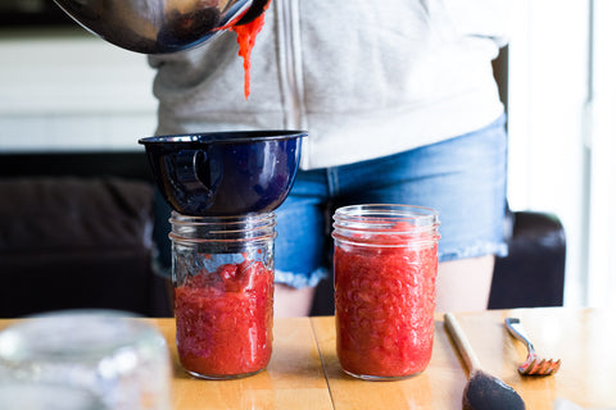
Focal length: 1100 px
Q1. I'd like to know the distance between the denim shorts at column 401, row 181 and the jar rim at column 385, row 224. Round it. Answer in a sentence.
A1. The distance from the denim shorts at column 401, row 181 to the jar rim at column 385, row 224 is 0.22 m.

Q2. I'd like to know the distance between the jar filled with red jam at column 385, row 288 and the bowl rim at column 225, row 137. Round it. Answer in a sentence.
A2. The distance from the jar filled with red jam at column 385, row 288 to the bowl rim at column 225, row 137 is 0.19 m.

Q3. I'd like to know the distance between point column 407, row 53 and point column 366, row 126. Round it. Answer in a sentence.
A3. The distance from point column 407, row 53 to point column 366, row 126 is 0.08 m.

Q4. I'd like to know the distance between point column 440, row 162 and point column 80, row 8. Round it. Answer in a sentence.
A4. The distance from point column 440, row 162 to point column 80, row 8 is 0.43 m.

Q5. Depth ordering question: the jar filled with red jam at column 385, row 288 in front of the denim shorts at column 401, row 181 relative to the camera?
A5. Yes.

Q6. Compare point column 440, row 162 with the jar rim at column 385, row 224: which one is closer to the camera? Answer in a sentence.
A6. Of the jar rim at column 385, row 224 and point column 440, row 162, the one nearer the lens is the jar rim at column 385, row 224.

